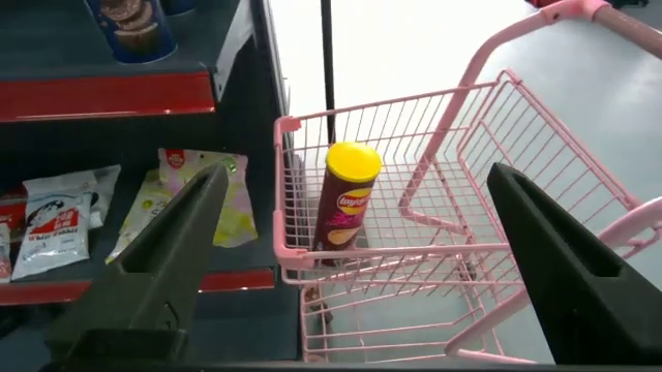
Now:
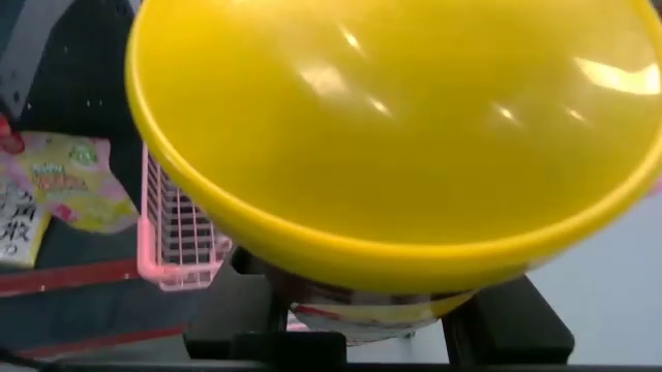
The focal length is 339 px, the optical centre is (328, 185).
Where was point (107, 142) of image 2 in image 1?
[245, 157]
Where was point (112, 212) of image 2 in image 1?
[237, 224]
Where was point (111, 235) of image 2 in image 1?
[232, 248]
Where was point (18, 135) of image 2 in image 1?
[181, 152]
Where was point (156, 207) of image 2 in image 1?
[285, 206]
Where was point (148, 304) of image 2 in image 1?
[243, 337]
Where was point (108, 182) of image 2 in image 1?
[240, 193]
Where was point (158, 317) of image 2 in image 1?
[252, 351]
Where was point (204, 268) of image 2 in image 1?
[330, 255]
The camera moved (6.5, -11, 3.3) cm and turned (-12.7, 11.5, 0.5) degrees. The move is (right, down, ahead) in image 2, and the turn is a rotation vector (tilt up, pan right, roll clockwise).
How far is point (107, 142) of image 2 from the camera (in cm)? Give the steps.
In image 1: (245, 157)
Lens distortion: small
Corrected for the turn = (245, 157) rotated by (12.7, -11.5, -0.5) degrees = (161, 74)
Parallax in y = 74 - 142 = -68 px
Pixels from centre = 74 - 185 = -111 px
Depth = (focal length · move down - pixels from centre · move ahead) / parallax = (339 · (-11) - (-111) · 3.3) / (-68) = (-3729 - (-366.3)) / (-68) = -3362.7 / (-68) = 49.5 cm
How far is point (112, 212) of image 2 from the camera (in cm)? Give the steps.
In image 1: (237, 224)
Lens distortion: small
Corrected for the turn = (237, 224) rotated by (12.7, -11.5, -0.5) degrees = (159, 150)
Parallax in y = 150 - 212 = -62 px
Pixels from centre = 150 - 185 = -35 px
Depth = (focal length · move down - pixels from centre · move ahead) / parallax = (339 · (-11) - (-35) · 3.3) / (-62) = (-3729 - (-115.5)) / (-62) = -3613.5 / (-62) = 58.3 cm
